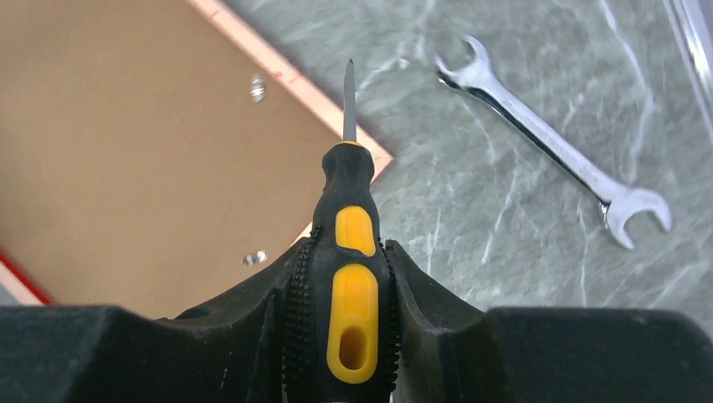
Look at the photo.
Point (347, 28) and the screwdriver at (351, 227): which is further from the camera?
a. the screwdriver at (351, 227) b. point (347, 28)
b
Which of these is closer to the viewer: point (286, 379) or point (124, 221)?
a. point (124, 221) b. point (286, 379)
b
Between point (381, 382) and point (639, 64), what's closest to the camera?
a. point (639, 64) b. point (381, 382)
b
What's the z-distance of point (324, 213) from the camera?
a. 28 millimeters b. 119 millimeters c. 57 millimeters
b
